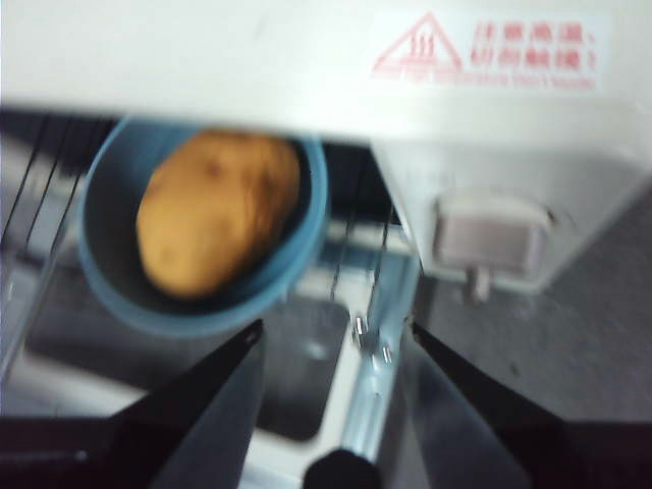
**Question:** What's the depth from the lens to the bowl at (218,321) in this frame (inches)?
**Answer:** ~7.6 inches

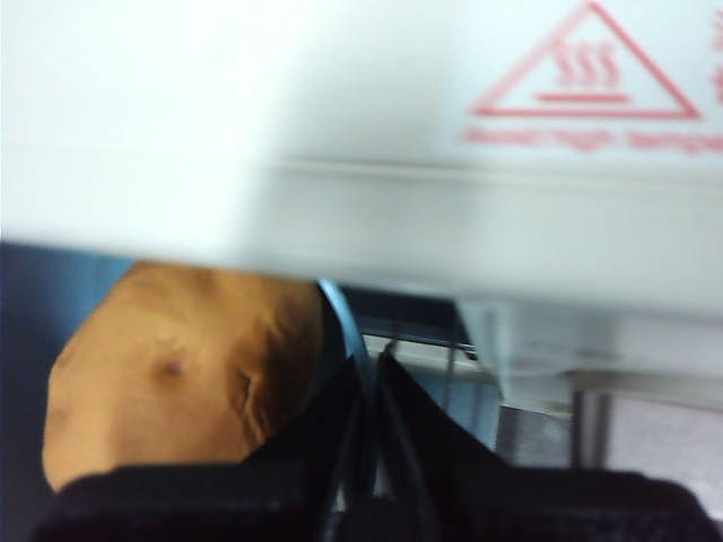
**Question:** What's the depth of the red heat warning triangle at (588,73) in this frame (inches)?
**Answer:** ~2.0 inches

